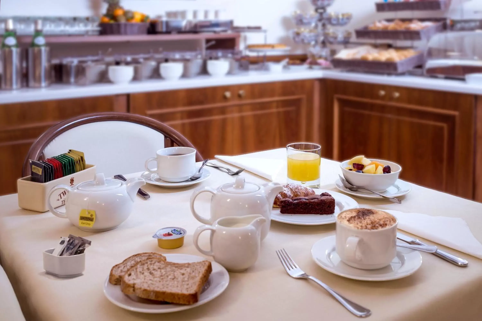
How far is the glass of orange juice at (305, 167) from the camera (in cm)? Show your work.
Edges: (304, 142), (305, 186)
Real span parallel to the image plane: about 10.4 cm
Span in the image = sqrt((305 - 304)^2 + (186 - 142)^2) = 44 px
Focal length: about 510 px
Distance from the camera = focal length * real span / span in the image = 510 * 10.4 / 44 = 120.5 cm
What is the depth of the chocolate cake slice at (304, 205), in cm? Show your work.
Edges: (280, 203), (335, 203)
Real span parallel to the image plane: about 10.8 cm
Span in the image = 335 - 280 = 55 px
Distance from the camera = focal length * real span / span in the image = 510 * 10.8 / 55 = 100.1 cm
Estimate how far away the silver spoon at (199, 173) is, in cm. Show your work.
Edges: (209, 159), (192, 180)
Real span parallel to the image plane: about 6.7 cm
Span in the image = sqrt((209 - 192)^2 + (180 - 159)^2) = 27 px
Distance from the camera = focal length * real span / span in the image = 510 * 6.7 / 27 = 126.6 cm
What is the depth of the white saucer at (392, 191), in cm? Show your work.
Edges: (335, 186), (411, 188)
Real span parallel to the image plane: about 17.4 cm
Span in the image = sqrt((411 - 335)^2 + (188 - 186)^2) = 76 px
Distance from the camera = focal length * real span / span in the image = 510 * 17.4 / 76 = 116.8 cm
